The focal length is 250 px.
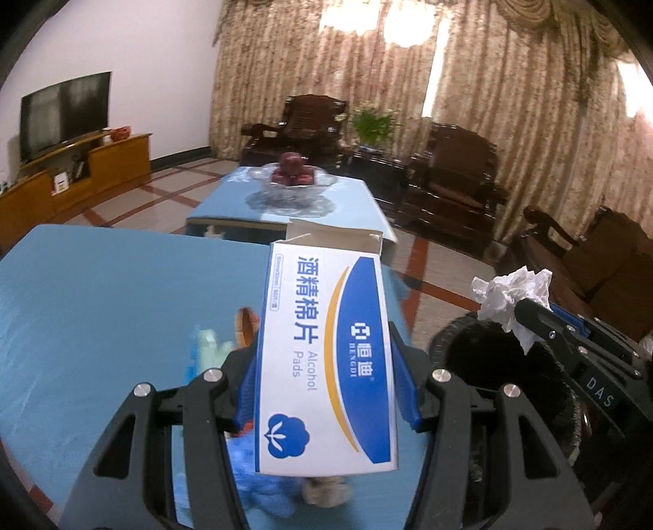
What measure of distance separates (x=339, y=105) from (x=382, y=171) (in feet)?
3.17

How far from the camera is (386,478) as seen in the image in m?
0.19

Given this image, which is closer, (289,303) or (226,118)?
(289,303)

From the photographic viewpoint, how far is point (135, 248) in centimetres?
43.2

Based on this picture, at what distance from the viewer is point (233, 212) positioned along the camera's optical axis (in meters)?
0.62

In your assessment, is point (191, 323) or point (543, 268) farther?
point (543, 268)

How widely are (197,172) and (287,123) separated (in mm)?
1226

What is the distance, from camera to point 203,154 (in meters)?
3.23

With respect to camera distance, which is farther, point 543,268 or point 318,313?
point 543,268

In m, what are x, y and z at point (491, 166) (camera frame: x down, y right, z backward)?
(-0.971, 1.567, -1.894)

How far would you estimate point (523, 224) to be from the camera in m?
2.10

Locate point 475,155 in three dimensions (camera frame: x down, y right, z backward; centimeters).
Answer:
(-107.3, 140.9, -192.6)

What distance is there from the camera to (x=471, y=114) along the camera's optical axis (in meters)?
1.86

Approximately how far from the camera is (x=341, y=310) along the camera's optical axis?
0.10 meters

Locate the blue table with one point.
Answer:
(102, 294)

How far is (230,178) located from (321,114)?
1.95 meters

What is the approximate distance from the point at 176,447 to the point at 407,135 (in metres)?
2.76

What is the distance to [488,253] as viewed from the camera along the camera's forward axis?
1922 millimetres
